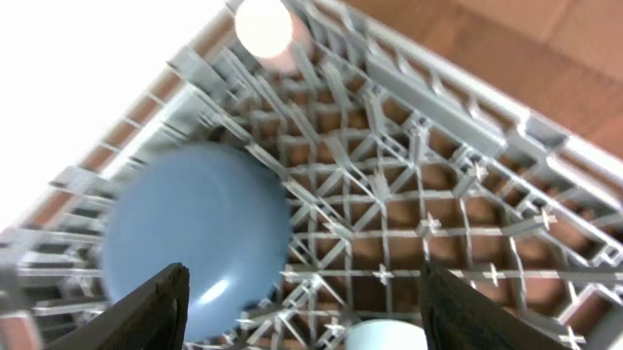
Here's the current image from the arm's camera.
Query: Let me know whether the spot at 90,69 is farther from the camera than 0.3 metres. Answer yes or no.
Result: Yes.
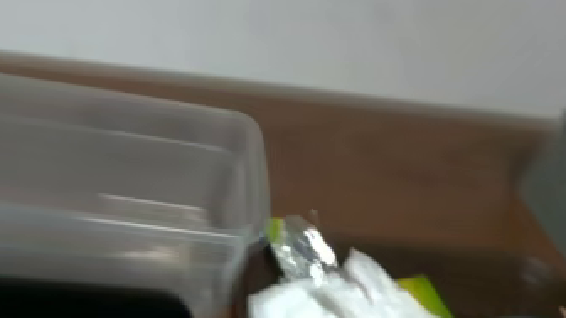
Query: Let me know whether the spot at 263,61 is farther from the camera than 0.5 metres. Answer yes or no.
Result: Yes.
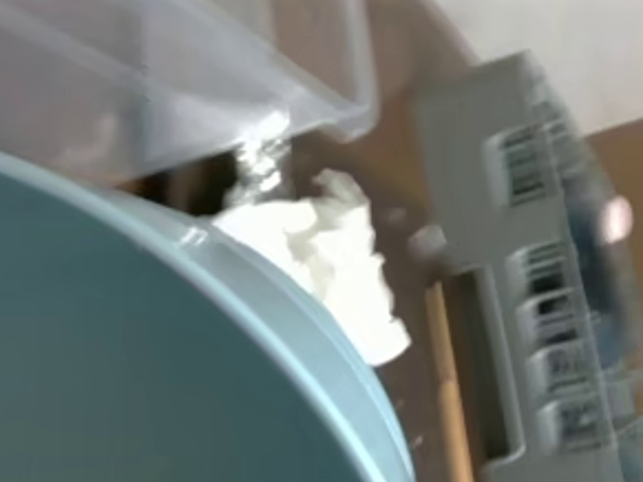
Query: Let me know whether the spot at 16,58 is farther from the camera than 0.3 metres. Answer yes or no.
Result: No.
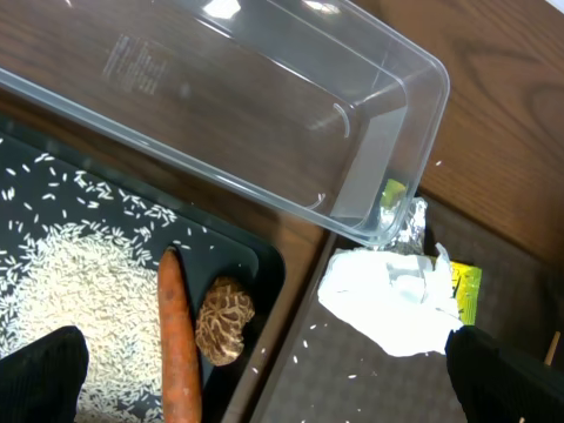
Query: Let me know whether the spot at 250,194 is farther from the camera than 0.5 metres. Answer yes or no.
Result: No.
